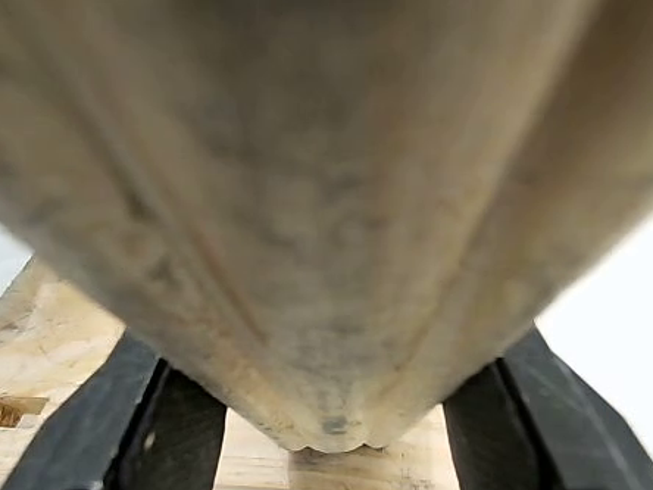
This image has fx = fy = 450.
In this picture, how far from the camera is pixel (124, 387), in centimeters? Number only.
6
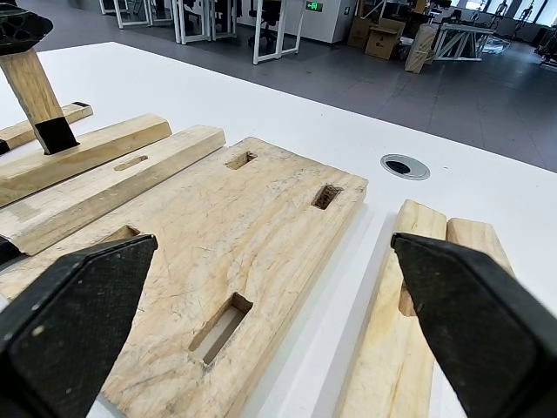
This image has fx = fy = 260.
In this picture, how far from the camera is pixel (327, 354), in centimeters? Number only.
15
